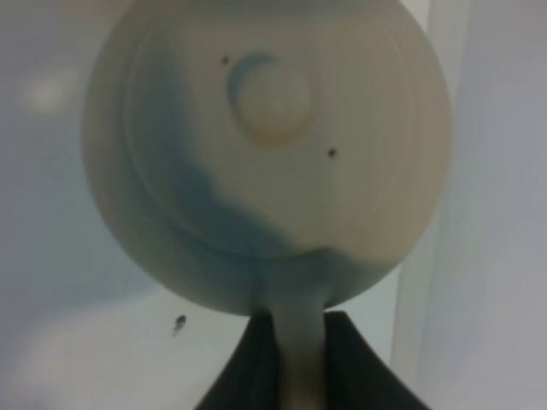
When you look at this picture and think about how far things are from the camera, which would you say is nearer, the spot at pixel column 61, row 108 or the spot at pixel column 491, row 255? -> the spot at pixel column 61, row 108
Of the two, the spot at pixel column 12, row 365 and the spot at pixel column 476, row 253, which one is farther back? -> the spot at pixel column 476, row 253
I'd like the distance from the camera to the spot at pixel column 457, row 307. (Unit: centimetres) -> ~42.0 centimetres
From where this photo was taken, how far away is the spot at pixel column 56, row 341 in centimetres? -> ~18.4 centimetres
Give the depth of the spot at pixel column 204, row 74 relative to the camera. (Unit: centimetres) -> ~16.2 centimetres
